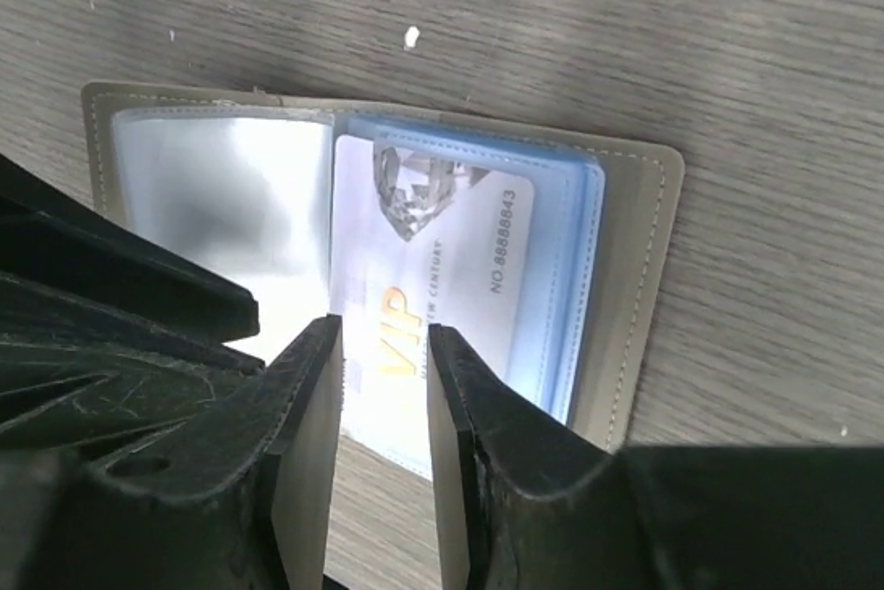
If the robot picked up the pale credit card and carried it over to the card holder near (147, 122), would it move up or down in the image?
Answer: up
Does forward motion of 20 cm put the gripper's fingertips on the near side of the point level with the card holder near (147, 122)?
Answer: No.
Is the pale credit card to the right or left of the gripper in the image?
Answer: right
